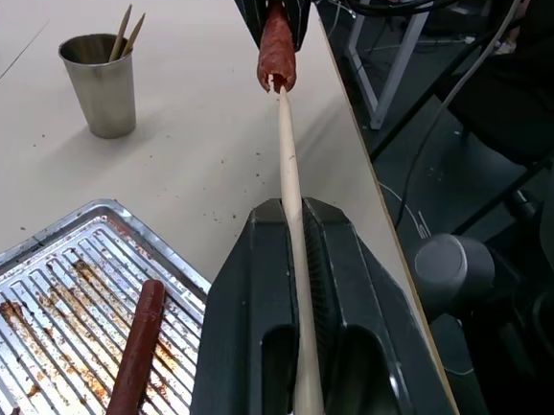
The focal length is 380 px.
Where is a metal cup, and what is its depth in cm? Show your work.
Pixel: (100, 84)
Endpoints: (87, 36), (127, 133)
Size in the image = √((127 - 87)² + (133 - 36)²) = 105 px
Actual size ≈ 9.8 cm
Distance from the camera = focal length · actual size / size in the image = 380 · 9.8 / 105 = 35.5 cm
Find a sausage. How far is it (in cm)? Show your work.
Pixel: (276, 43)
Endpoints: (260, 46), (294, 46)
Size in the image = 294 - 260 = 34 px
Actual size ≈ 1.6 cm
Distance from the camera = focal length · actual size / size in the image = 380 · 1.6 / 34 = 17.9 cm
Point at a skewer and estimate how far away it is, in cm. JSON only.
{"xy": [288, 147], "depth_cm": 11.4}
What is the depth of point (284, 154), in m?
0.112
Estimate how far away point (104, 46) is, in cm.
36.4
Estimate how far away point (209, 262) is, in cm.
27.7
